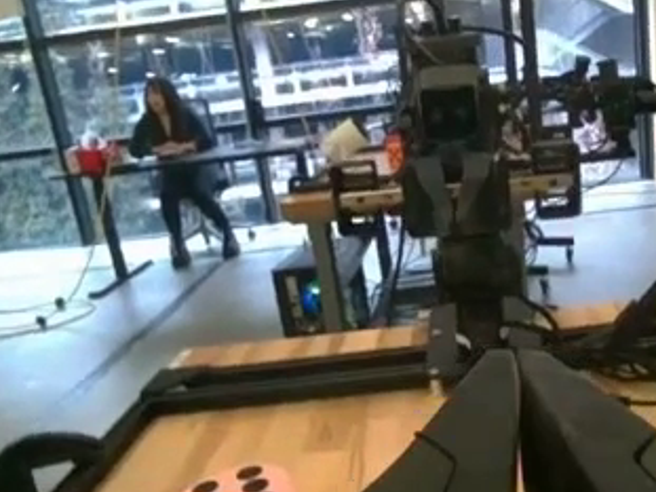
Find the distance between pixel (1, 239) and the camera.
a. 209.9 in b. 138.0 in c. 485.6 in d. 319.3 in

a. 209.9 in

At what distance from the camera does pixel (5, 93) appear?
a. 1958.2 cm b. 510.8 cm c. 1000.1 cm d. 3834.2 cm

b. 510.8 cm

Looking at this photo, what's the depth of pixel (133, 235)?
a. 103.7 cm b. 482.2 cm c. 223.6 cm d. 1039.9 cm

b. 482.2 cm

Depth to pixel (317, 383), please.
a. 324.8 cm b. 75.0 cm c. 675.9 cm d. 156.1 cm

b. 75.0 cm

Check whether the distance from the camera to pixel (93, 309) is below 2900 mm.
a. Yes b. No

b. No

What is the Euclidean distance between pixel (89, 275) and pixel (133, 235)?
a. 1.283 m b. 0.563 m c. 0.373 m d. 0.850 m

c. 0.373 m

